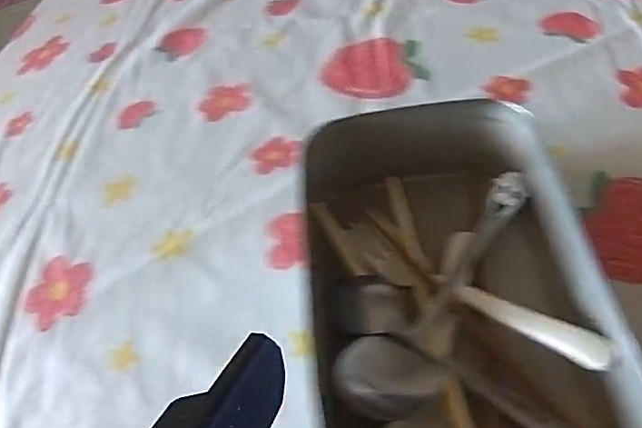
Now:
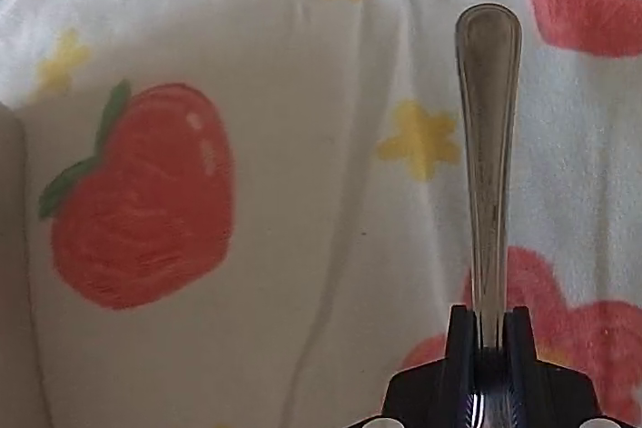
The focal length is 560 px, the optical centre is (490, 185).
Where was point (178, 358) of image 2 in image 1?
out of view
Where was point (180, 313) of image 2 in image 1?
out of view
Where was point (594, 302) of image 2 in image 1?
out of view
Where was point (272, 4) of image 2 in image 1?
out of view
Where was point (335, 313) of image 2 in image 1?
out of view
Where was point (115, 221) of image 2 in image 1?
[623, 240]
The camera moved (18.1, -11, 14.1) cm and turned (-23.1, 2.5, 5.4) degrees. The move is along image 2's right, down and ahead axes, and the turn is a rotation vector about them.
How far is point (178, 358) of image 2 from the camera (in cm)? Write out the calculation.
In image 1: out of view, so can't triangulate
Depth by eye ≈ 14.1 cm
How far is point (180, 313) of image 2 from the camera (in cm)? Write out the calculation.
In image 1: out of view, so can't triangulate
Depth by eye ≈ 14.5 cm
